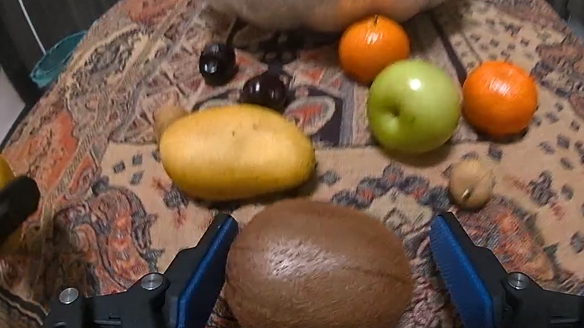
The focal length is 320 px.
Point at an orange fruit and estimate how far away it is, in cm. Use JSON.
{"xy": [376, 41], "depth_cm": 18.8}
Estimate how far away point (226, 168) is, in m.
0.131
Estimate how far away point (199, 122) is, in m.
0.140
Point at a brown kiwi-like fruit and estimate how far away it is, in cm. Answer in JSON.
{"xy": [319, 277], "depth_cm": 8.2}
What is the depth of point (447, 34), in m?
0.246
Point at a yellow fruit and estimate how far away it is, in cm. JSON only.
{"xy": [230, 152], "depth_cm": 13.3}
